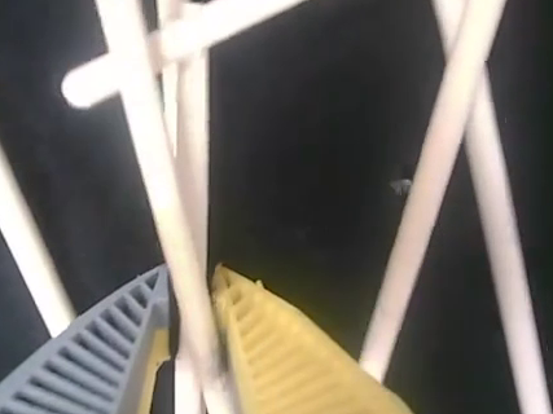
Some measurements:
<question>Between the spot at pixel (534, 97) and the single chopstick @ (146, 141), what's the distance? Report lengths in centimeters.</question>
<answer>7.6cm.</answer>
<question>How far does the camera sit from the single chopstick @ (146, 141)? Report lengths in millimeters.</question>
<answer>102mm.</answer>
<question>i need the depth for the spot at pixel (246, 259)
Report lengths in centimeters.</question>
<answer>12.9cm.</answer>
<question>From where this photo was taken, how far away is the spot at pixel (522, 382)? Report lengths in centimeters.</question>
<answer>14.6cm.</answer>
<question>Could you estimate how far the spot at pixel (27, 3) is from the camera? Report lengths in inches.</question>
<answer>4.1in.</answer>
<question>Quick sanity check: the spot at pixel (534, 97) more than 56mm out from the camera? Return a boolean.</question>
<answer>True</answer>
